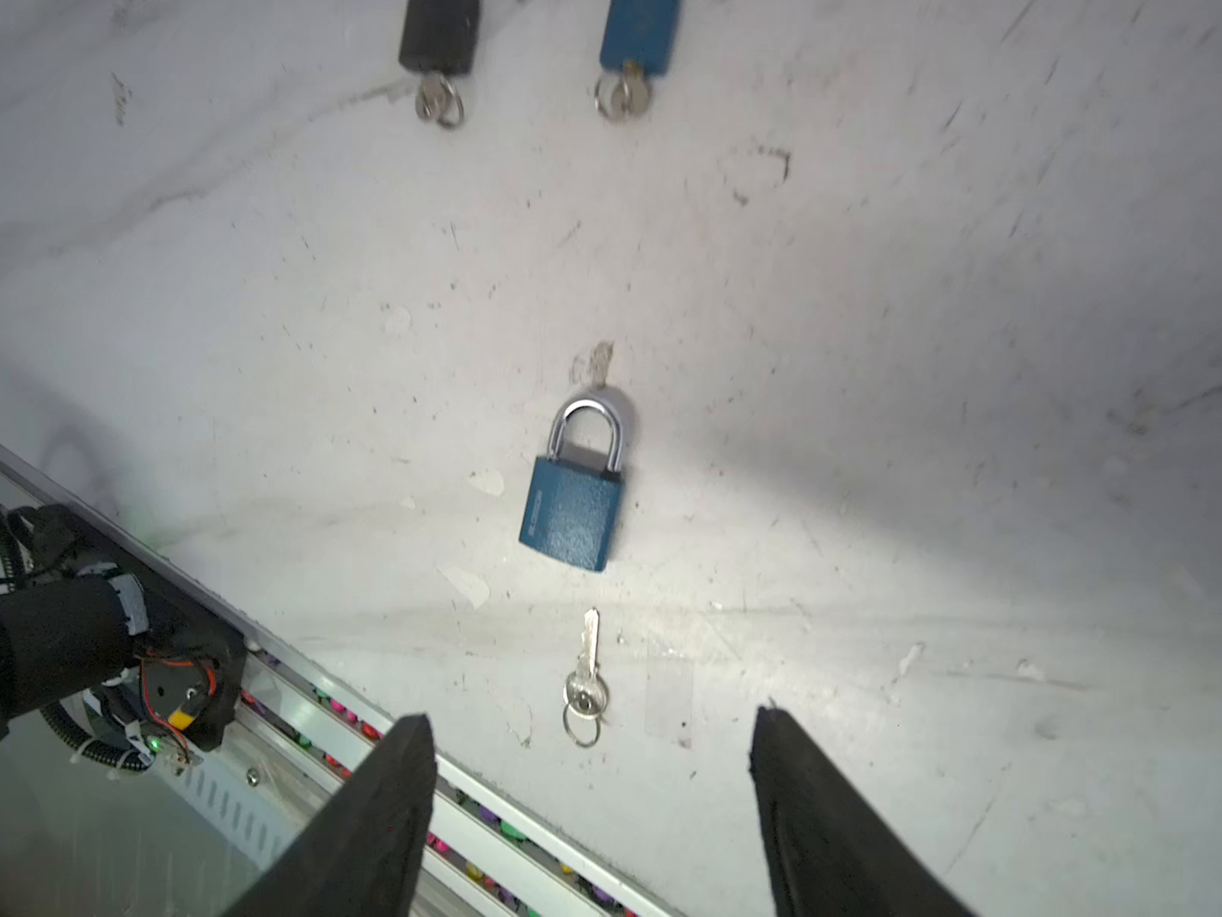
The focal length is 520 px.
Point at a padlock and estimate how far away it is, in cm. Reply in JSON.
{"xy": [573, 501], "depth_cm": 19.9}
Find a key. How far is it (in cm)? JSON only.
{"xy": [583, 692], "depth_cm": 21.7}
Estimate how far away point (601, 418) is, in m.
0.209
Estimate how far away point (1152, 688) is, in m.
0.152
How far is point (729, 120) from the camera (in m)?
0.185
